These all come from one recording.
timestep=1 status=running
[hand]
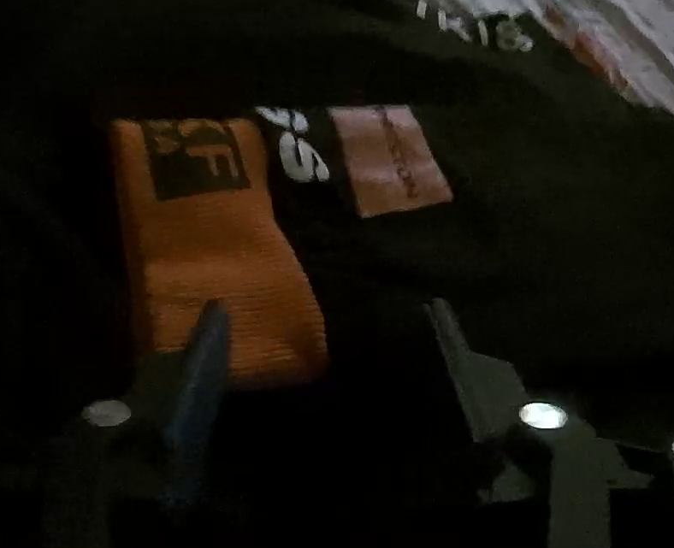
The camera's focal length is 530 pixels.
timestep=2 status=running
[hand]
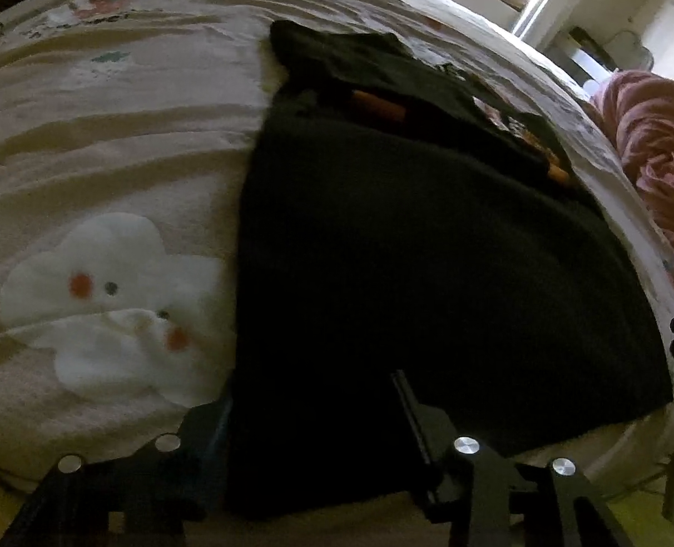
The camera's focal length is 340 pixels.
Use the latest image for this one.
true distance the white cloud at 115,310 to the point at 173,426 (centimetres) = 4.6
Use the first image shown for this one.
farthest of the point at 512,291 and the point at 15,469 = point at 512,291
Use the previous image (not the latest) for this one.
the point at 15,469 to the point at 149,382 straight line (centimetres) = 3.0
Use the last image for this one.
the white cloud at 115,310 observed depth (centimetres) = 10.3
